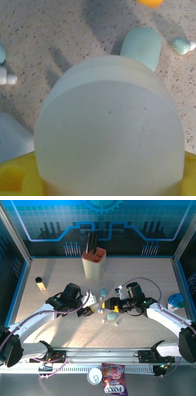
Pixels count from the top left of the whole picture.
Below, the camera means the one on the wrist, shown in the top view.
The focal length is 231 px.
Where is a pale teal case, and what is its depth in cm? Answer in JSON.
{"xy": [141, 46], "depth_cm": 24.0}
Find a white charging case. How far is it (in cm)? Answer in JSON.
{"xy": [110, 142], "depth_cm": 6.0}
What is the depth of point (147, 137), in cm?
6.0
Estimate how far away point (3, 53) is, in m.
0.267
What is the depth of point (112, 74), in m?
0.062
